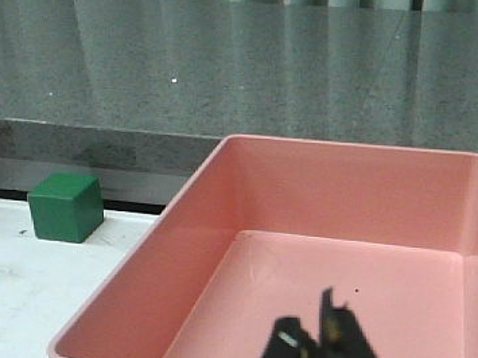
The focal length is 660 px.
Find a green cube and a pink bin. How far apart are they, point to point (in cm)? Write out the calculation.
Green cube: at (67, 211), depth ≈ 62.7 cm
Pink bin: at (279, 220), depth ≈ 63.8 cm
Offset in the image plane ≈ 19.9 cm
Depth offset = 63.8 - 62.7 = 1.1 cm
Straight-line distance = √(offset in the image plane² + depth offset²) = √(19.9² + 1.1²) = 19.9 cm
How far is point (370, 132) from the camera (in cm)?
65.1
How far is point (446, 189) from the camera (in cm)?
58.9
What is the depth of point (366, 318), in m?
0.532
